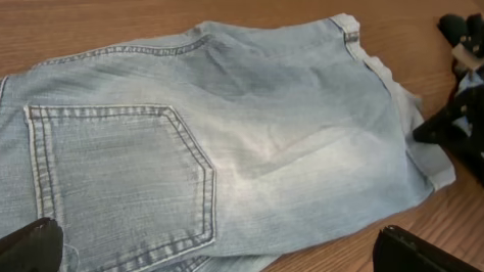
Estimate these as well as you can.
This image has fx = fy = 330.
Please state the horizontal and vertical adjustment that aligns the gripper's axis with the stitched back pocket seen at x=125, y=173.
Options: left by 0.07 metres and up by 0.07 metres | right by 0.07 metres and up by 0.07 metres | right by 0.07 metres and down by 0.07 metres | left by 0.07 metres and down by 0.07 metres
left by 0.07 metres and down by 0.07 metres
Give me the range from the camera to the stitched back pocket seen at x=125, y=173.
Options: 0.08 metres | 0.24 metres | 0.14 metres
0.24 metres
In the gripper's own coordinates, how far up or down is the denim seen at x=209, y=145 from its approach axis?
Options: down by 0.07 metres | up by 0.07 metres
down by 0.07 metres
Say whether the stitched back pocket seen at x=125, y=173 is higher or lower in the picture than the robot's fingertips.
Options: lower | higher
higher
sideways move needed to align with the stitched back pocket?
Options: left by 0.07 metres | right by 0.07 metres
left by 0.07 metres
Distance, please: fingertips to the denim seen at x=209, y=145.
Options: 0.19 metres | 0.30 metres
0.19 metres
